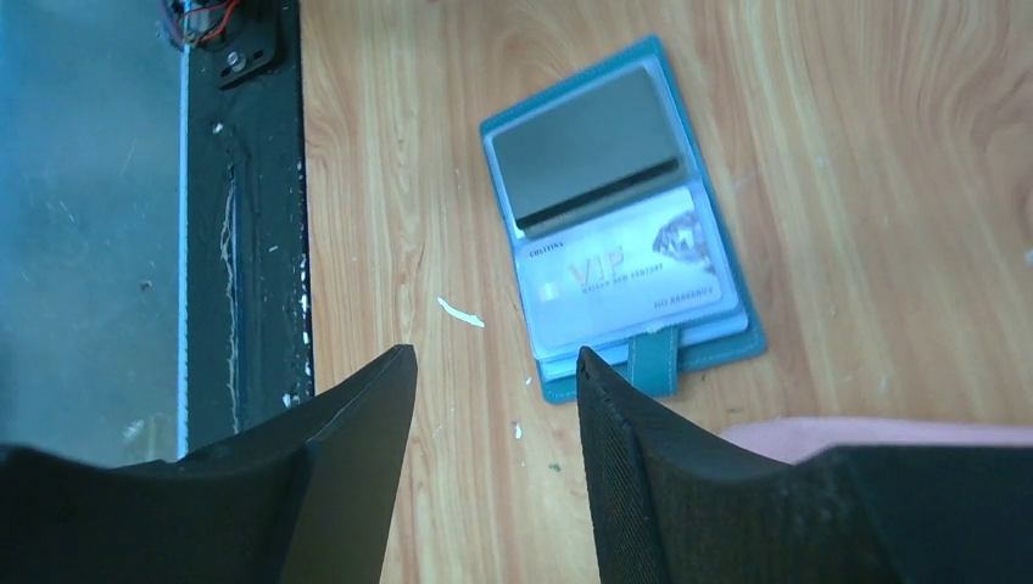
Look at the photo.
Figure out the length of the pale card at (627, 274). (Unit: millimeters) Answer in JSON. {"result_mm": 93}
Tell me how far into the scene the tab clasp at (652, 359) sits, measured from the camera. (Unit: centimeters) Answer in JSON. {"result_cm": 22.7}
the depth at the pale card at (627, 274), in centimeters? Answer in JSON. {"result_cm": 23.8}
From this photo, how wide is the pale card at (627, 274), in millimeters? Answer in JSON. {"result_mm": 57}
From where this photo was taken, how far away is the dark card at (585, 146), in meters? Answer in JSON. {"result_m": 0.258}
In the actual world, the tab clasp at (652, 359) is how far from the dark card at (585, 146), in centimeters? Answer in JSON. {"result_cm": 10.8}
